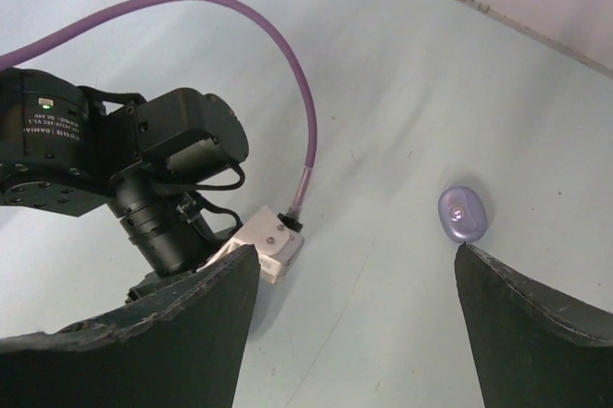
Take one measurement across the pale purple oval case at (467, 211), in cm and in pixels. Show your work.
True size ~ 4.9 cm
Edges: (440, 220), (484, 207)
Size in the image = sqrt((484 - 440)**2 + (220 - 207)**2) = 46 px
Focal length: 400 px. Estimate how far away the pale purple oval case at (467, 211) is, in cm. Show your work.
Depth = focal length * true size / size in the image = 400 * 4.9 / 46 = 42.6 cm
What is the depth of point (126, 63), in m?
0.53
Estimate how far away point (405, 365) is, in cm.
39.9
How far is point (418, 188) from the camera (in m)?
0.46
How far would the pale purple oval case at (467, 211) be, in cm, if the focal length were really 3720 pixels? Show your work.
Depth = focal length * true size / size in the image = 3720 * 4.9 / 46 = 396.3 cm
